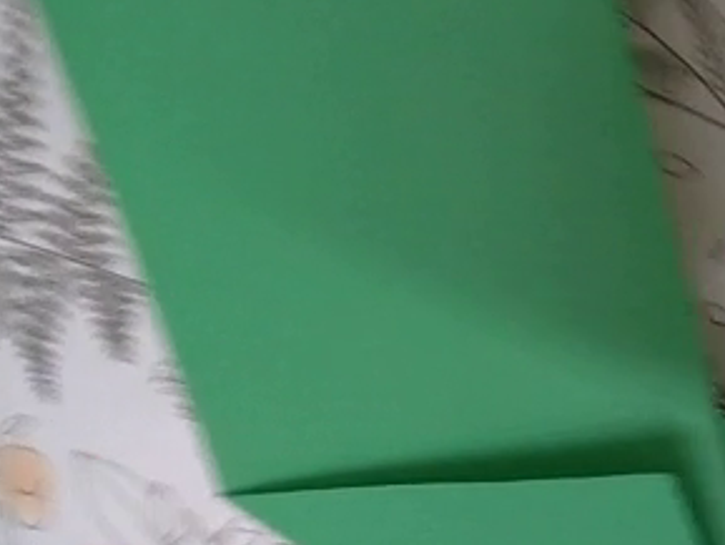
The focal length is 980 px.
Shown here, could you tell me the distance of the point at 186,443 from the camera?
0.593 ft

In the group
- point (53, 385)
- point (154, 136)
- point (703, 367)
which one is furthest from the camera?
point (53, 385)

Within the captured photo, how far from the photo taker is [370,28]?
0.15 metres

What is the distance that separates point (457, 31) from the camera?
147mm

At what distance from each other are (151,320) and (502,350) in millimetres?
65

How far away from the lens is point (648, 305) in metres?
0.14

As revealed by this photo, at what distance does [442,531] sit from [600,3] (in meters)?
0.09

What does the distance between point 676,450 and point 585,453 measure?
1.4 cm

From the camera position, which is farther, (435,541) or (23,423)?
(23,423)

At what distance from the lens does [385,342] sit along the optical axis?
0.16 meters

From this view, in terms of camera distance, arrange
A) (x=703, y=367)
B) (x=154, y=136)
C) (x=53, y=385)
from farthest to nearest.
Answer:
(x=53, y=385) → (x=154, y=136) → (x=703, y=367)

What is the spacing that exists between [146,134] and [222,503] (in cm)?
6.8

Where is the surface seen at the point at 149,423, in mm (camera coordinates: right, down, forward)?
(-39, 28, 183)

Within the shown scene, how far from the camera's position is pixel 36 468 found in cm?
19.3

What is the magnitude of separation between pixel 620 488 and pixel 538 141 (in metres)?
0.05

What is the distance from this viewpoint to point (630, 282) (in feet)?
0.47

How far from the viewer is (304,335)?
0.545 ft

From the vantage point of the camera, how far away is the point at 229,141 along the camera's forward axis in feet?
0.54

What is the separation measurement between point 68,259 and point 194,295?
0.090ft

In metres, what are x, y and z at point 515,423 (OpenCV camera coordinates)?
(0.024, 0.024, 0.154)

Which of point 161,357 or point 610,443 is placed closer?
point 610,443

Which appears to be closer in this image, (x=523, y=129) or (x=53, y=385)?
(x=523, y=129)

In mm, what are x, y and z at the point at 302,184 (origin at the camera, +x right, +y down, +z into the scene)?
(-10, -14, 161)
